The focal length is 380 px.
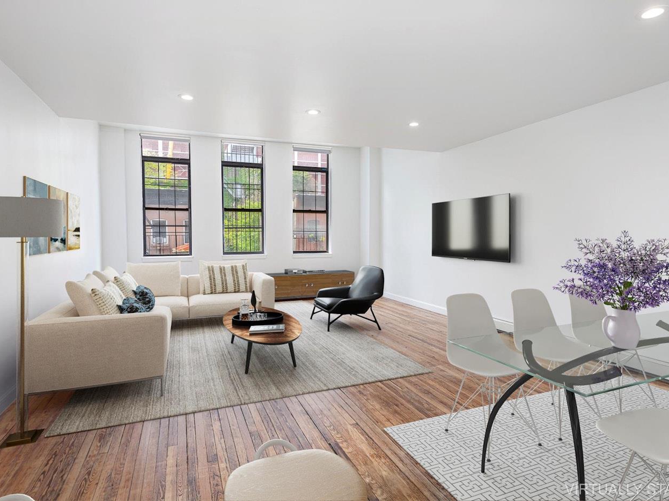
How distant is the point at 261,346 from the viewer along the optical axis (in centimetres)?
438

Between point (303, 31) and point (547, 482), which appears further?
point (303, 31)

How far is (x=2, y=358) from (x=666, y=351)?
4.30 meters

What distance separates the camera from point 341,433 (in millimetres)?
2492

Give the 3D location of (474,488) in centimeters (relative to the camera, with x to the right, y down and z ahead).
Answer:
(71, 121, 193)

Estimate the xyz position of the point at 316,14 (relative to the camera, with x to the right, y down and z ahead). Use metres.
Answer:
(-0.10, -1.37, 2.22)

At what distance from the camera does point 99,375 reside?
9.27ft

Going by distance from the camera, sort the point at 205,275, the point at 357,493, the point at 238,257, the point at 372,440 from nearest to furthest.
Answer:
the point at 357,493 → the point at 372,440 → the point at 205,275 → the point at 238,257

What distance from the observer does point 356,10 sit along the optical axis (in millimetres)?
2184

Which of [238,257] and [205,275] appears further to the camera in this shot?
[238,257]

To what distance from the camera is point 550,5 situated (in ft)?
6.95

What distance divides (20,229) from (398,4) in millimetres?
2515

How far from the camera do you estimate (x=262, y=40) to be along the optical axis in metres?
2.54

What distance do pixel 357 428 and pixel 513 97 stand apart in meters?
3.17

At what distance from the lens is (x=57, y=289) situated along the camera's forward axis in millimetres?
4075

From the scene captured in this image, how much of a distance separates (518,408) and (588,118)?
2944mm

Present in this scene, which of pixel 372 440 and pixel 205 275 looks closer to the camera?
pixel 372 440

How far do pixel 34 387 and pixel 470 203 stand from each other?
4997 mm

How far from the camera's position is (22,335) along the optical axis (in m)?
2.50

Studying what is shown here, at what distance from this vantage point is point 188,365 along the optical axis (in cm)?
372

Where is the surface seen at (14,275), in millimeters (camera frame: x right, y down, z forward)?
(-2499, 193, 3033)

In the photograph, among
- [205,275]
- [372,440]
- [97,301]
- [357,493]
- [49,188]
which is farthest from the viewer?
[205,275]

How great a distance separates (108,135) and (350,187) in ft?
14.5
